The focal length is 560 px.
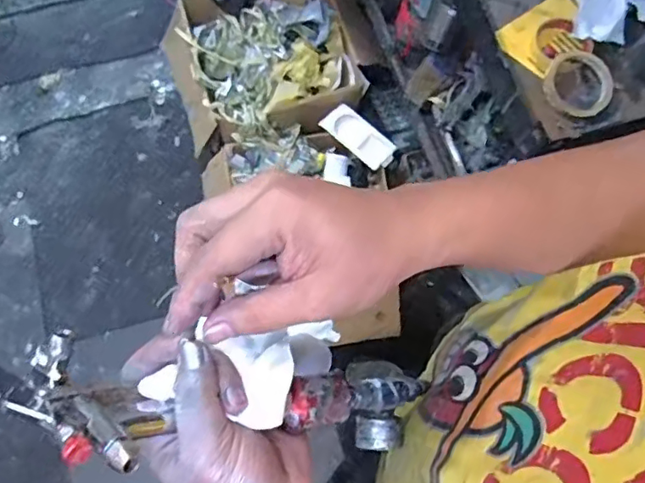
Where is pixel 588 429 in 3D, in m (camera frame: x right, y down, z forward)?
(0.128, 0.091, 0.269)

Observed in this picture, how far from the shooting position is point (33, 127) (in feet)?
4.891

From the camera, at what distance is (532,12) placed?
2.671ft

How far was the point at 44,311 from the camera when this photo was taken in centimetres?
134.7

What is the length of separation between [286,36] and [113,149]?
0.558m

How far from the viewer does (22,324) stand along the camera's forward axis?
52.79 inches

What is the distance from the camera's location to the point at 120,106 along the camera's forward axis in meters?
1.512

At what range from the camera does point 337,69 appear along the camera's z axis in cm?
127.2

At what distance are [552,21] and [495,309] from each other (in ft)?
1.926

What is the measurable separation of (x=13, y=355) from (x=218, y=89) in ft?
2.600

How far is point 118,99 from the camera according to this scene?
1.533 metres

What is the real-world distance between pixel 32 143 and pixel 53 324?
1.598 ft

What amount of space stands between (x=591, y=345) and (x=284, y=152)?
37.91 inches

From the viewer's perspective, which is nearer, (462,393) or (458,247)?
(458,247)

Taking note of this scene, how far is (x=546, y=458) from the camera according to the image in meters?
0.276

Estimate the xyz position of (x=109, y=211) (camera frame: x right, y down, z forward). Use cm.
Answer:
(-54.0, -7.7, 141.5)

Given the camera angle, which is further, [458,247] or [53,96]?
[53,96]

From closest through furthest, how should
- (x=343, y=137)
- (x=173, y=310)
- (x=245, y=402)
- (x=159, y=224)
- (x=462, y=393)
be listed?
(x=173, y=310) → (x=245, y=402) → (x=462, y=393) → (x=343, y=137) → (x=159, y=224)

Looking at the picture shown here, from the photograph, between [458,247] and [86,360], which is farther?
[86,360]

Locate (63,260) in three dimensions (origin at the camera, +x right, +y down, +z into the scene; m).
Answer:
(-0.645, 0.047, 1.385)

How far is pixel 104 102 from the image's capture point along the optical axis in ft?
5.005

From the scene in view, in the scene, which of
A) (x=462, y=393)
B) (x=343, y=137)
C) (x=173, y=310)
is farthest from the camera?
(x=343, y=137)

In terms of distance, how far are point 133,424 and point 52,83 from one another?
1459mm
